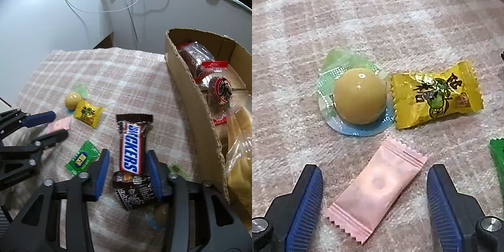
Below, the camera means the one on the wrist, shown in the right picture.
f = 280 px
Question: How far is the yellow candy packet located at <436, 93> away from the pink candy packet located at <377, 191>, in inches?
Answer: Just about 2.2 in.

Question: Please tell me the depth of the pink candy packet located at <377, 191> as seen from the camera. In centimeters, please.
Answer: It's 11.3 cm away.

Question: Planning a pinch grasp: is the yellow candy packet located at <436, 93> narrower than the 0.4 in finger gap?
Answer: no

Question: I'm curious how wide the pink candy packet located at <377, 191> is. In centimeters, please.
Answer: 2.0 cm

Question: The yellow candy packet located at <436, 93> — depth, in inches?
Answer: Close to 5.3 in.

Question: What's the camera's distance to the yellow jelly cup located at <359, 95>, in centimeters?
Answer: That's 12.7 cm.

